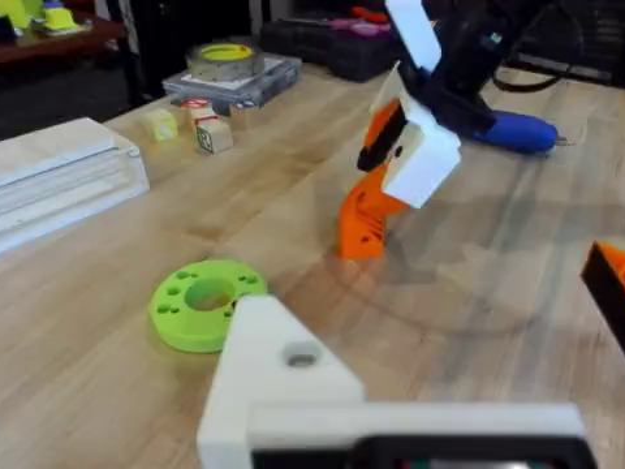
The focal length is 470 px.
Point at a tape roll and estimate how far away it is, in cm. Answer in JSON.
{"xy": [222, 60], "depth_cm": 69.4}
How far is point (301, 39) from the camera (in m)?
0.83
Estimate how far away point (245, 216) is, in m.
0.49
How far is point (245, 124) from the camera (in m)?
0.65
